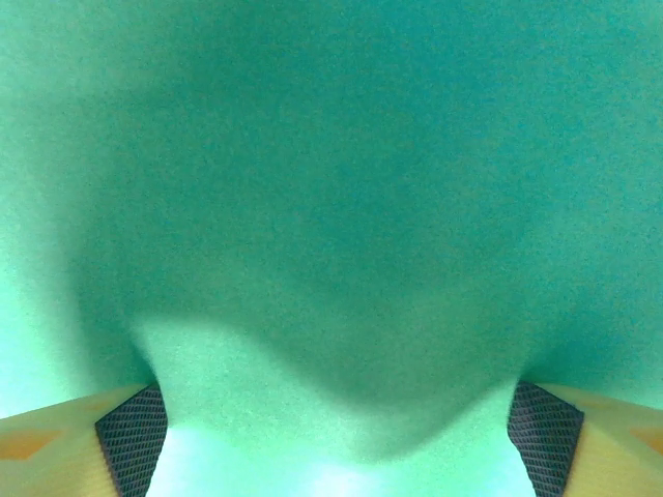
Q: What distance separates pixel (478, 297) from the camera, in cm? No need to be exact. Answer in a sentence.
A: The estimated depth of pixel (478, 297) from the camera is 8 cm.
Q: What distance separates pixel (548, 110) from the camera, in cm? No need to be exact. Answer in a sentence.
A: The estimated depth of pixel (548, 110) from the camera is 7 cm.
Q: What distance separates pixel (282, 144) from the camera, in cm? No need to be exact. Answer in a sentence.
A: The estimated depth of pixel (282, 144) from the camera is 7 cm.
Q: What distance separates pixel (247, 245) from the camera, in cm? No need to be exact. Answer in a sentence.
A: The estimated depth of pixel (247, 245) from the camera is 8 cm.
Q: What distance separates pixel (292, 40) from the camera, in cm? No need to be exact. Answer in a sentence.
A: The estimated depth of pixel (292, 40) from the camera is 6 cm.
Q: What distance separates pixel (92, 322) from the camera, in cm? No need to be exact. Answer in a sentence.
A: The estimated depth of pixel (92, 322) from the camera is 8 cm.
